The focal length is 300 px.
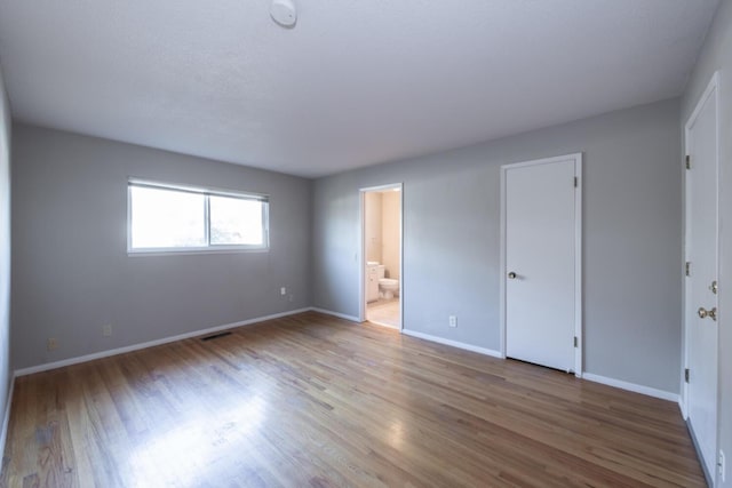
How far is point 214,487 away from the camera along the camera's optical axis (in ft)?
5.15

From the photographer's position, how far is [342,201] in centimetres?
494

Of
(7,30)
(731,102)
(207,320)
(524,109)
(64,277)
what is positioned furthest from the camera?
(207,320)

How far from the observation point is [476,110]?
2551mm

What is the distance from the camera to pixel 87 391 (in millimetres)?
2543

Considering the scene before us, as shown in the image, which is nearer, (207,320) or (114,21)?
(114,21)

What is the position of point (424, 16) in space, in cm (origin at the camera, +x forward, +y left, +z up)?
(149, -29, 114)

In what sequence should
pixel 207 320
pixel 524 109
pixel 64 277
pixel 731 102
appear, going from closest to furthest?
1. pixel 731 102
2. pixel 524 109
3. pixel 64 277
4. pixel 207 320

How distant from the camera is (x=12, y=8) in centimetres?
143

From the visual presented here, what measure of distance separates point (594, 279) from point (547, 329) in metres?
0.65

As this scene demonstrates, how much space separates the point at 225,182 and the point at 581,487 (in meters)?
4.68

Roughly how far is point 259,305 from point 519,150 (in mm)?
4124

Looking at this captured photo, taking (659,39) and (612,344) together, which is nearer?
(659,39)

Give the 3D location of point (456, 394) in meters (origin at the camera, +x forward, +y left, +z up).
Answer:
(2.49, -0.76, -1.27)

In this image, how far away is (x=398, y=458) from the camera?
69.5 inches

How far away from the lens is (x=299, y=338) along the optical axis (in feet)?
12.8

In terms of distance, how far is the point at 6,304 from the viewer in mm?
2234

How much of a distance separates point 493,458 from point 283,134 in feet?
10.6

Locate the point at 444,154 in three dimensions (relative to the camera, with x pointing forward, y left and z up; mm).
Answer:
(3699, -975, 1110)

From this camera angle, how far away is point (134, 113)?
2.62 m

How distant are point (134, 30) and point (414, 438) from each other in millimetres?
2894

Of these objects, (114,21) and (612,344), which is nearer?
(114,21)

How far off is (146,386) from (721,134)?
4230mm
